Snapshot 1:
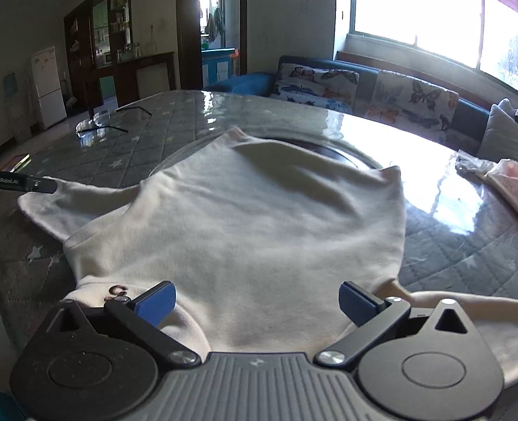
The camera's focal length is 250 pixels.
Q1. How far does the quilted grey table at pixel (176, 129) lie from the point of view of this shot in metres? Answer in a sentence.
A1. Its depth is about 0.439 m.

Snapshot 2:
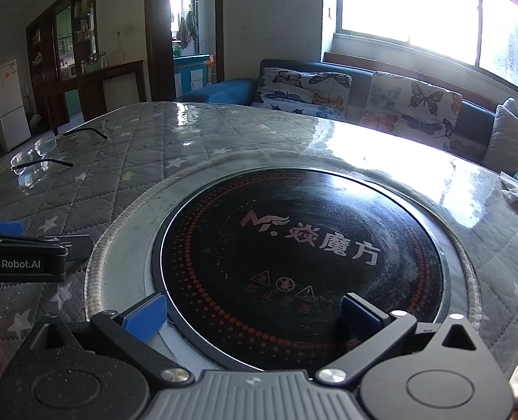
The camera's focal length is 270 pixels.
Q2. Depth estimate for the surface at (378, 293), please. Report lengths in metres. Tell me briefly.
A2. Around 0.156 m.

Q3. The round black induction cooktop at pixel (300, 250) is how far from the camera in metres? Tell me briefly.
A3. Depth: 0.189 m.

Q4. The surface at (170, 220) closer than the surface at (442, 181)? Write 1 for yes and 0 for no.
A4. 1

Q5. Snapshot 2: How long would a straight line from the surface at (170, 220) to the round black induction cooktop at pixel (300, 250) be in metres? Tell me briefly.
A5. Approximately 0.109 m.

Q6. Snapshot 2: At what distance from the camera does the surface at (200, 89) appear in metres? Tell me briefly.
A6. About 1.395 m from the camera.

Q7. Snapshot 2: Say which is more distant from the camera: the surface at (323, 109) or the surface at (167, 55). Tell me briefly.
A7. Farther: the surface at (167, 55)

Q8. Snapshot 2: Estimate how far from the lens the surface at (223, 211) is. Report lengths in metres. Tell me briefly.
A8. 0.227 m.

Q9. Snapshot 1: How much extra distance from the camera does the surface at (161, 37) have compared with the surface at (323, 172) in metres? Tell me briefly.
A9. 1.830 m, approximately.

